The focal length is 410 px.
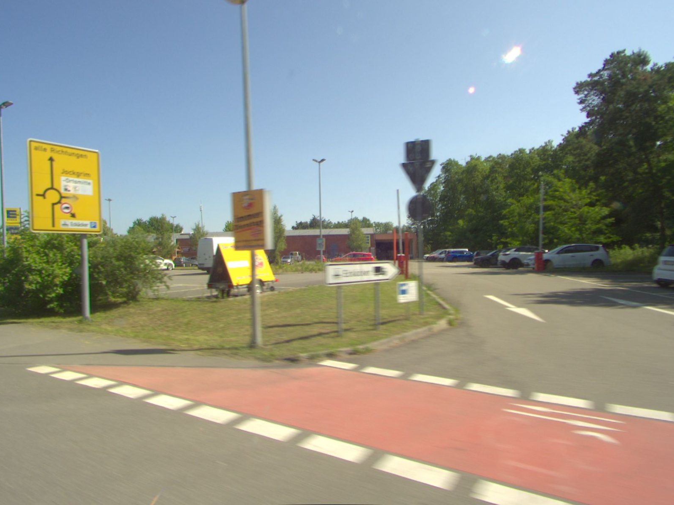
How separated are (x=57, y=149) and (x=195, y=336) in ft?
20.6

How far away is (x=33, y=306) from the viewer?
495 inches

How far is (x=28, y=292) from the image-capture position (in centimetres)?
1258

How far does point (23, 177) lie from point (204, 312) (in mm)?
5329

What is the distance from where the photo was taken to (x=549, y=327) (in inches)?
336

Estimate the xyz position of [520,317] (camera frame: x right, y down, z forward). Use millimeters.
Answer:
(4213, 1435, 9585)

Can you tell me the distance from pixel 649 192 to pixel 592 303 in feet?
54.8

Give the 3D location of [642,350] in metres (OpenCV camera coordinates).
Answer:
(4.81, 1.49, 6.59)

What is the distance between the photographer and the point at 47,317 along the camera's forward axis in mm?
11602

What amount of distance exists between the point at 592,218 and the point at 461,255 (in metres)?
18.9

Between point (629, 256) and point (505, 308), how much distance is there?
2216cm

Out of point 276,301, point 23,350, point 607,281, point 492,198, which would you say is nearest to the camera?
point 23,350

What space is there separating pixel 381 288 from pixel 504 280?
6269 millimetres

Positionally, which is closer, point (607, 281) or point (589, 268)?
point (607, 281)

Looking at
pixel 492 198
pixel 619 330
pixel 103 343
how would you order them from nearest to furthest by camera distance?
1. pixel 103 343
2. pixel 619 330
3. pixel 492 198

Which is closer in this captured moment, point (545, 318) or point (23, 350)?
point (23, 350)

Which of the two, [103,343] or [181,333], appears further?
[181,333]

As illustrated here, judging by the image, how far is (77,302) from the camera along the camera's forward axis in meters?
13.9

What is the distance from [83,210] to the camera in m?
11.0

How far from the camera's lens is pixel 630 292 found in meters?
13.7

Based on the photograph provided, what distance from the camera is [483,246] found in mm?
70009

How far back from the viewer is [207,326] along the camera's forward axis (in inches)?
383

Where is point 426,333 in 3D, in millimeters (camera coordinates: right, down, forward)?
(1696, 1484, 7861)
